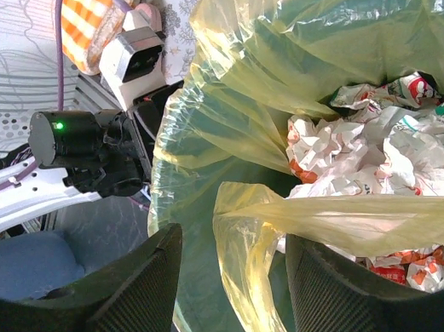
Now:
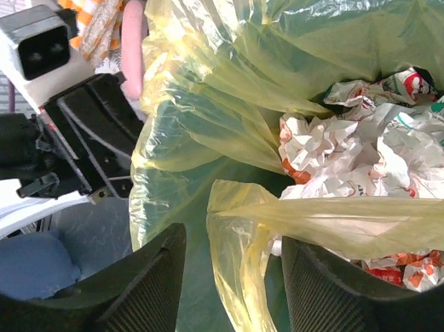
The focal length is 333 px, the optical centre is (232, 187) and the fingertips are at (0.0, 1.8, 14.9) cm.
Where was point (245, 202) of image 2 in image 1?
[250, 203]
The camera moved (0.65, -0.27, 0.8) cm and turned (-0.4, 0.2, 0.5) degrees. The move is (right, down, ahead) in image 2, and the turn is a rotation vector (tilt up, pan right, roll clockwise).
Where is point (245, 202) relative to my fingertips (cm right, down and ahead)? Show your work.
Match in image 1: (250, 203)
Lens distortion: small
Corrected for the turn = (250, 203) rotated by (0.4, -0.2, -0.5) degrees = (249, 201)
Disparity in x = 249 - 245 = 4 px, too small to triangulate
Depth by eye ≈ 14.5 cm
Right of the camera = (x - centre x) * depth / focal length = (245 - 232) * 14.5 / 333 = 0.6 cm
Down from the camera = (y - centre y) * depth / focal length = (202 - 187) * 14.5 / 333 = 0.7 cm
Offset = (right, down, depth) - fingertips = (0.6, 0.7, 14.5) - (0.0, 1.8, 14.9) = (0.6, -1.1, -0.4) cm
Between the fingers? maybe
